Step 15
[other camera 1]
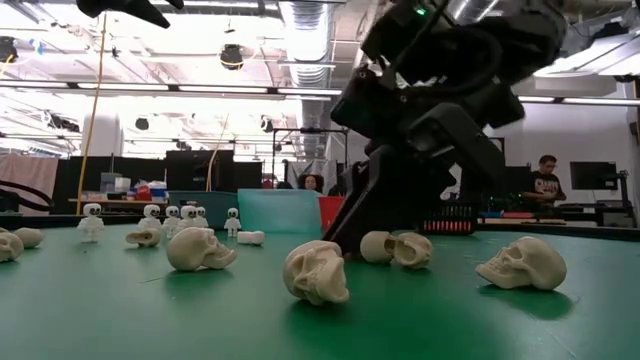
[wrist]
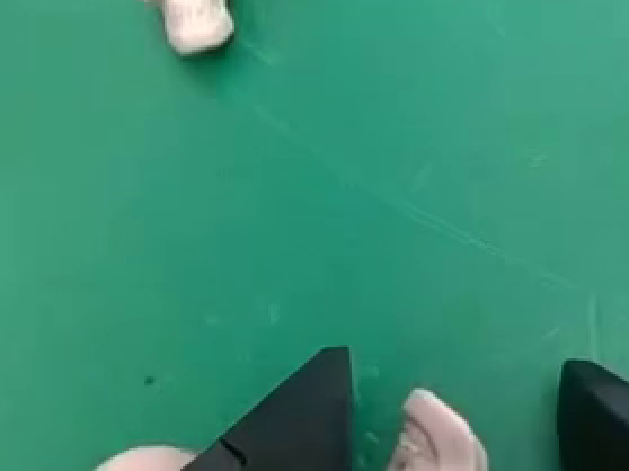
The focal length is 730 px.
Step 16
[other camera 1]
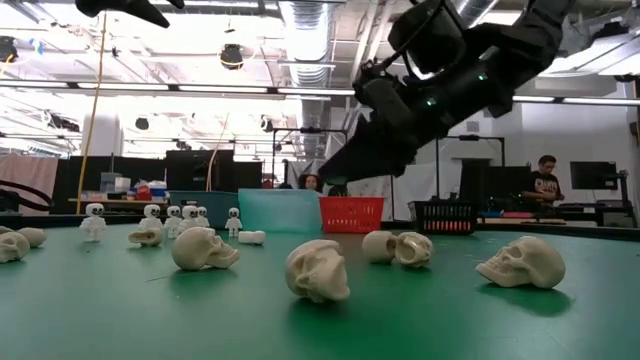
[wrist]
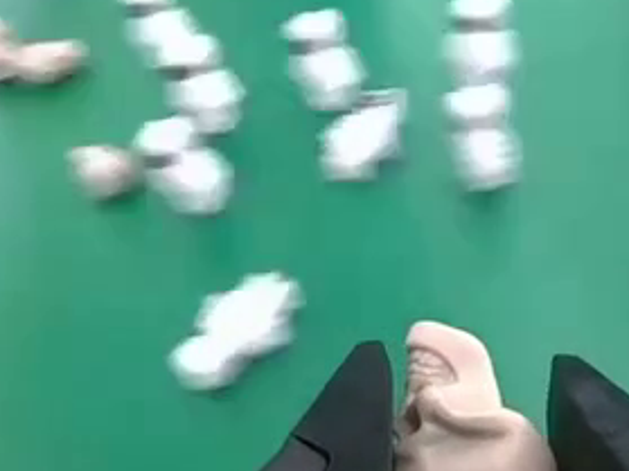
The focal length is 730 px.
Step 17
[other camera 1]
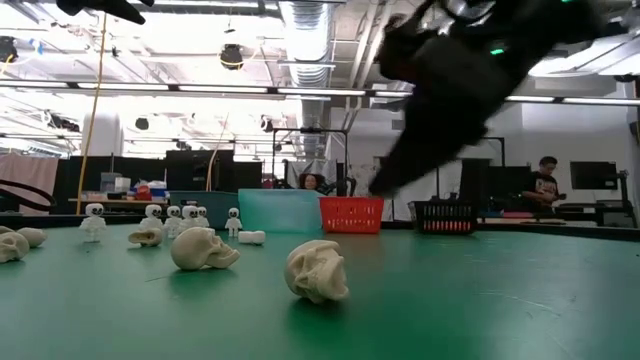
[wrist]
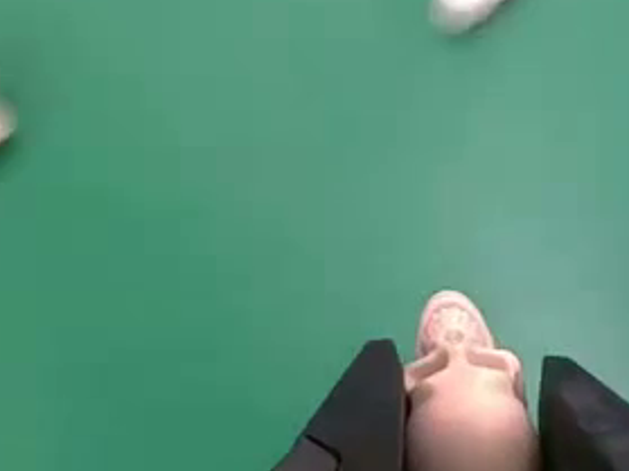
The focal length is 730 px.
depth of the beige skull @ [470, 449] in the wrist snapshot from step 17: 89 millimetres.
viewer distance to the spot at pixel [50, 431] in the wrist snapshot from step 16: 200 millimetres.
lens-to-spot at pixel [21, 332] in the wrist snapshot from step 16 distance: 225 millimetres.
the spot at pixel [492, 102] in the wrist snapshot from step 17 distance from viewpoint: 182 millimetres.
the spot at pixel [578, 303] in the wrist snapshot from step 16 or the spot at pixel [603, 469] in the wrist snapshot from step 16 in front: The spot at pixel [603, 469] in the wrist snapshot from step 16.
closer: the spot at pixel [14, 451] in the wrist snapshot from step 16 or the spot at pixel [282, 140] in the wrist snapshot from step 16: The spot at pixel [14, 451] in the wrist snapshot from step 16.
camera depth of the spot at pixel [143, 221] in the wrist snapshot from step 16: 245 millimetres.
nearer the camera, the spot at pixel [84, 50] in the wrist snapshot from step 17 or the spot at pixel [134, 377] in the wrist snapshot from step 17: The spot at pixel [134, 377] in the wrist snapshot from step 17.
